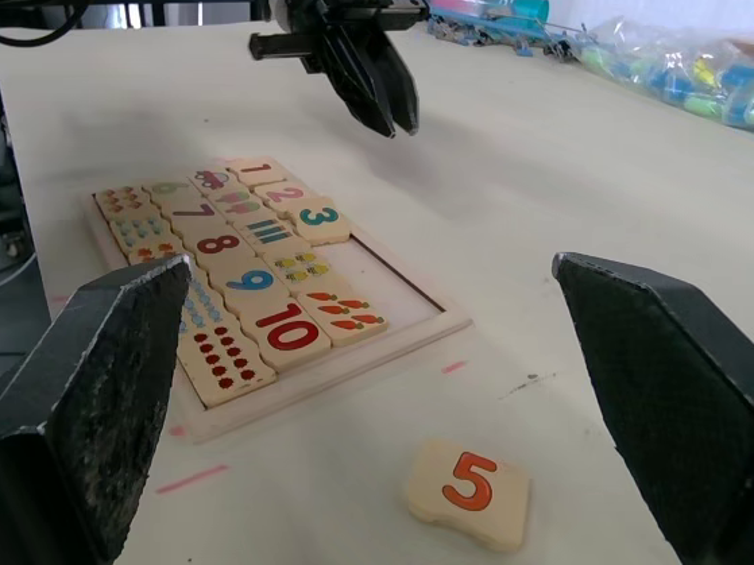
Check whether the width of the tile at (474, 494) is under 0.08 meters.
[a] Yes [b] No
a
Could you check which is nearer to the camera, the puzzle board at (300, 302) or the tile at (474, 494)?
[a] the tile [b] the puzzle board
a
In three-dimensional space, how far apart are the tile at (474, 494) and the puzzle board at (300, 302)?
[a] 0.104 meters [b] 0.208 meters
a
